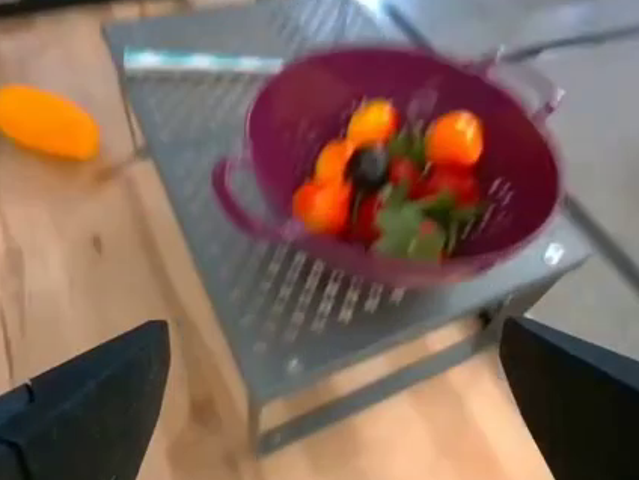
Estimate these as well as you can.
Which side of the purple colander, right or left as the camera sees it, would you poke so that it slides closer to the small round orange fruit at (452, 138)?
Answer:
left
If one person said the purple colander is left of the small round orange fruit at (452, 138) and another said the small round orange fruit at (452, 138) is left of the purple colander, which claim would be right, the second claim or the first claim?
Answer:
the first claim
